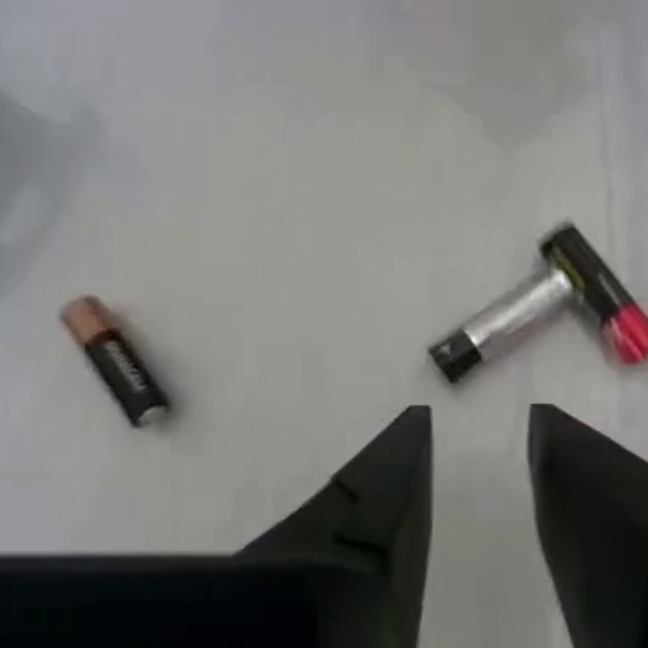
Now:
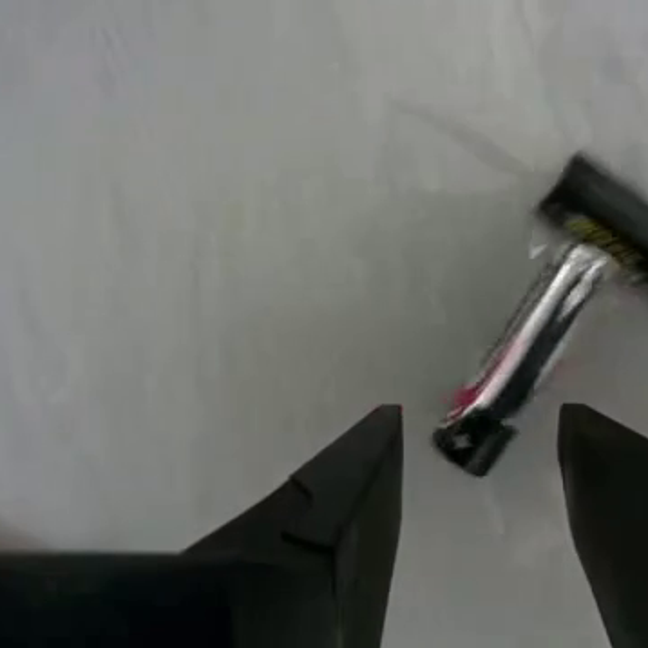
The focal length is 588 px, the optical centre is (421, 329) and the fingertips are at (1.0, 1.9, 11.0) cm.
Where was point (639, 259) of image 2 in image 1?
[586, 287]
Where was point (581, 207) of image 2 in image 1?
[561, 246]
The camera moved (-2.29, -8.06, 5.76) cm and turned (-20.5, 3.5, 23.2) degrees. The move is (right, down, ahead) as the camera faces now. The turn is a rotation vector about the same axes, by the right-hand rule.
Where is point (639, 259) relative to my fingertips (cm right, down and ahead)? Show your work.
Match in image 1: (586, 287)
Lens distortion: small
Corrected for the turn = (586, 287) rotated by (20.5, -3.5, -23.2) degrees = (487, 4)
Shift in y = 4 − 259 = -255 px
Pixels from centre = 4 − 329 = -325 px
Depth = (focal length × move down − pixels from centre × move ahead) ÷ shift = (588 × (-8.06) − (-325) × 5.76) ÷ (-255) = (-4739.28 − (-1872)) ÷ (-255) = -2867.28 ÷ (-255) = 11.2 cm
Right of the camera = (x − centre x) × depth ÷ focal length = (639 − 421) × 11.2 ÷ 588 = 4.2 cm
Down from the camera = (y − centre y) × depth ÷ focal length = (259 − 329) × 11.2 ÷ 588 = -1.3 cm
From the fingertips = (right, down, depth) − fingertips = (4.2, -1.3, 11.2) − (1.0, 1.9, 11.0) = (3.2, -3.2, 0.2) cm
Would closing now pinch that exact spot? no
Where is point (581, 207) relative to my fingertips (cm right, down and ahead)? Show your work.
Match in image 1: (561, 246)
Lens distortion: small
Corrected for the turn = (561, 246) rotated by (20.5, -3.5, -23.2) degrees = (446, -33)
Shift in y = -33 − 207 = -240 px
Pixels from centre = -33 − 329 = -362 px
Depth = (focal length × move down − pixels from centre × move ahead) ÷ shift = (588 × (-8.06) − (-362) × 5.76) ÷ (-240) = (-4739.28 − (-2085.12)) ÷ (-240) = -2654.16 ÷ (-240) = 11.1 cm
Right of the camera = (x − centre x) × depth ÷ focal length = (581 − 421) × 11.1 ÷ 588 = 3.0 cm
Down from the camera = (y − centre y) × depth ÷ focal length = (207 − 329) × 11.1 ÷ 588 = -2.3 cm
From the fingertips = (right, down, depth) − fingertips = (3.0, -2.3, 11.1) − (1.0, 1.9, 11.0) = (2.0, -4.2, 0.1) cm
Would closing now pinch that exact spot? no
